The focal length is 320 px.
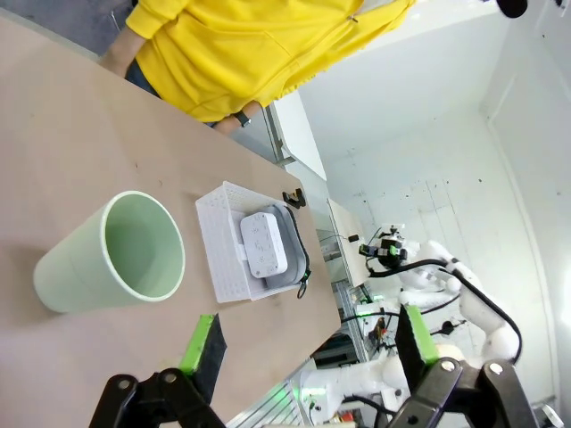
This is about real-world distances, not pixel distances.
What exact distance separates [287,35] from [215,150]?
0.30m

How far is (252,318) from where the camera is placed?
634 millimetres

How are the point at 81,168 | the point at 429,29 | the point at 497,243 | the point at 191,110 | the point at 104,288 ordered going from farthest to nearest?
the point at 497,243
the point at 429,29
the point at 191,110
the point at 81,168
the point at 104,288

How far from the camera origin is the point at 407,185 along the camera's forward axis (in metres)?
3.47

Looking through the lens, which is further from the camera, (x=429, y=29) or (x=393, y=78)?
(x=393, y=78)

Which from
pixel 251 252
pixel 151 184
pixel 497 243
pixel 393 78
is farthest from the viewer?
pixel 497 243

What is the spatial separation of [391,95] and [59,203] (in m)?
2.99

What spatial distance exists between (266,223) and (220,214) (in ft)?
0.51

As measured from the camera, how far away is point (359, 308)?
2.13 m

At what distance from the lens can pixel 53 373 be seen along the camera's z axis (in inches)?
9.48

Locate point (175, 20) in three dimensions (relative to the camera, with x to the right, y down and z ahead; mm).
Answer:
(-237, -428, 575)

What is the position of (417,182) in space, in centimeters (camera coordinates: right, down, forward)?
(148.4, -41.4, 343.4)

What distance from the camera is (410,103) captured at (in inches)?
116.06

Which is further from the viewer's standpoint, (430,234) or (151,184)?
(430,234)

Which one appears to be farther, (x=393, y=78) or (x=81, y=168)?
(x=393, y=78)

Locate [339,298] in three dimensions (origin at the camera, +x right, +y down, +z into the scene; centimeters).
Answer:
(36.5, 53.8, 212.9)

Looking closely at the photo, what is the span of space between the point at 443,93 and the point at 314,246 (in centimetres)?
263.6

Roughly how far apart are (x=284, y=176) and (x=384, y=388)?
2.537 feet

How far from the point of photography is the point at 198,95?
2.357 ft

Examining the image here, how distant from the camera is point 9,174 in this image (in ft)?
0.85

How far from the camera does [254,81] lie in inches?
27.51

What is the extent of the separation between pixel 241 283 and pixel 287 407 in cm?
60.0

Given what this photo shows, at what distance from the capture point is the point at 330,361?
2433 mm
